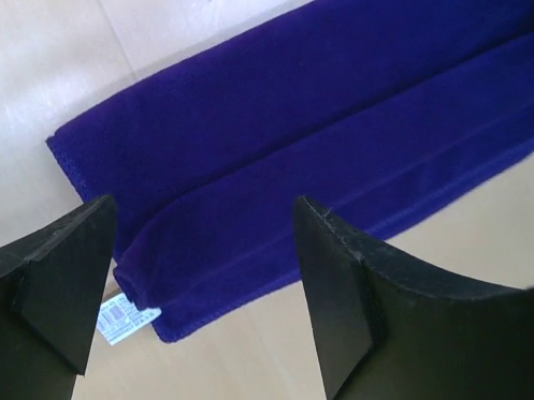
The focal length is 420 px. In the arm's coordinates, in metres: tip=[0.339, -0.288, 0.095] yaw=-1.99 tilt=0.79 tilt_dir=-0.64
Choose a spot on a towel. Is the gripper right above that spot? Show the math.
Towel: at (325, 109)
Spot straight below the gripper: (181, 177)
Gap right in the picture ≈ 0.078 m
Gap up in the picture ≈ 0.031 m
Picture right, in the arm's axes = (cos(yaw), sin(yaw)) = (cos(-1.99), sin(-1.99)) = (-0.407, -0.913)
Picture up, in the arm's axes = (-sin(yaw), cos(yaw)) = (0.913, -0.407)
Move = gap right × picture right + gap up × picture up = 0.078 × (-0.407, -0.913) + 0.031 × (0.913, -0.407) = (-0.003, -0.084) m
Goal = tip + move = (0.339, -0.288) + (-0.003, -0.084) = (0.336, -0.372) m
Distance to move = √((-0.003)² + (-0.084)²) = 0.084 m
Lined up (within 0.02 m)? 0.084 ≥ 0.02, so no
